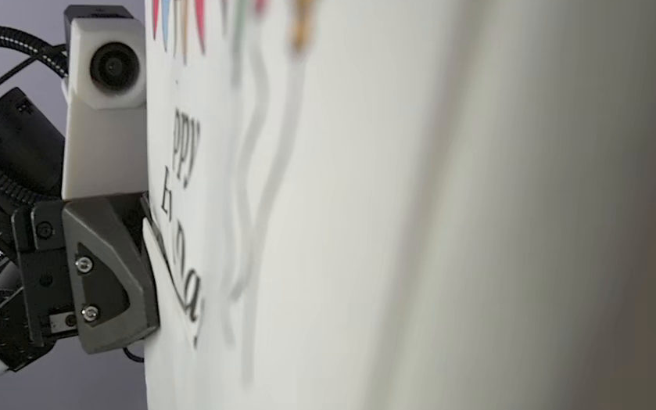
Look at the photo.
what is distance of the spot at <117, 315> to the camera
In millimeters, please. 196 millimeters
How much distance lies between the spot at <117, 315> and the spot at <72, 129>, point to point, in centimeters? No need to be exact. 7 centimeters
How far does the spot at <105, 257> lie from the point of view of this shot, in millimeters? 194 millimeters
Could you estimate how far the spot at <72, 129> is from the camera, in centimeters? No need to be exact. 20 centimeters
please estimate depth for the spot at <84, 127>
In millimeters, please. 200 millimeters
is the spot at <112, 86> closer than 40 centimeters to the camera Yes
